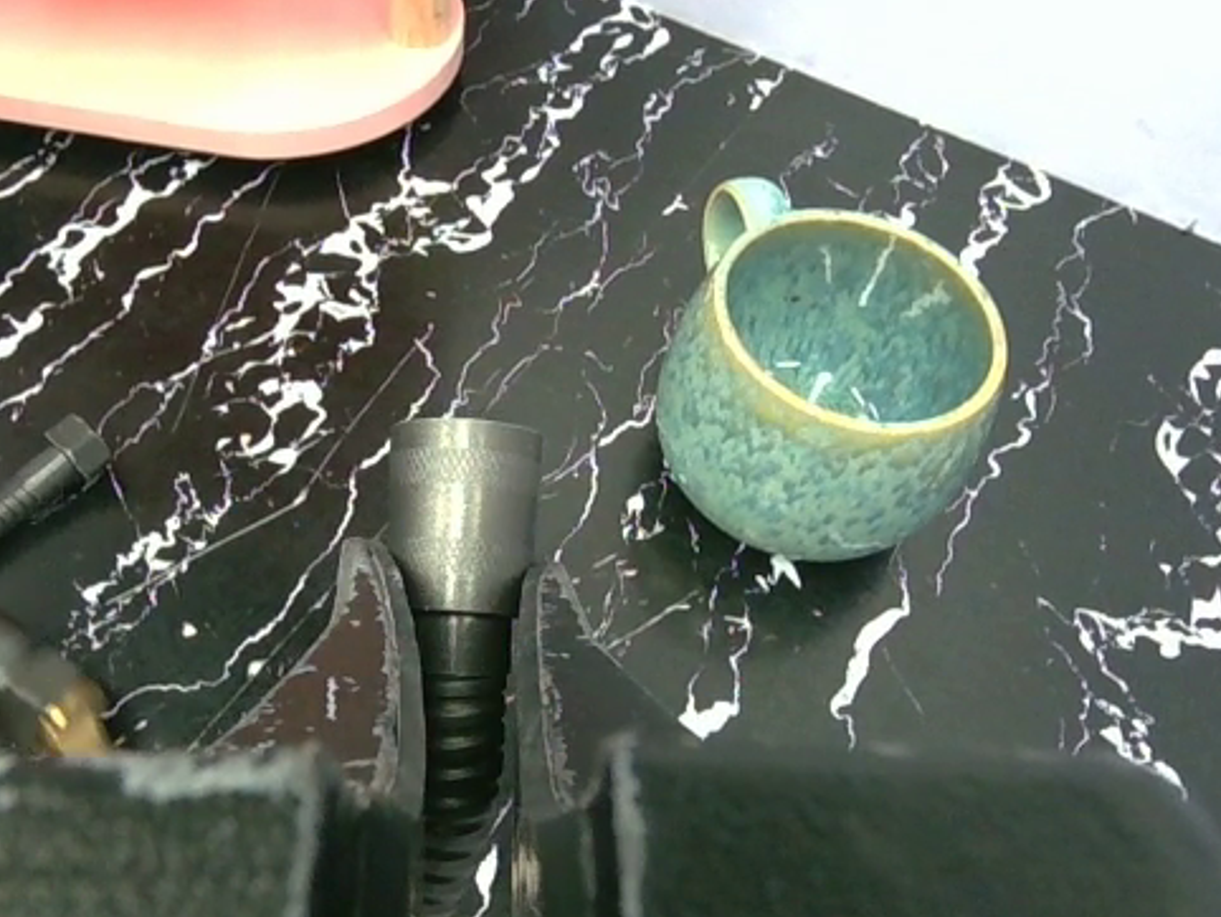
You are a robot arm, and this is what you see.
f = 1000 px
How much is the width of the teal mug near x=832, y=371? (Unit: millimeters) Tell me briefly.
A grasp on the teal mug near x=832, y=371 requires a jaw opening of about 98 mm.
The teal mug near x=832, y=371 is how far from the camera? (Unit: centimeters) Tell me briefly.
The estimated depth of the teal mug near x=832, y=371 from the camera is 38.4 cm.
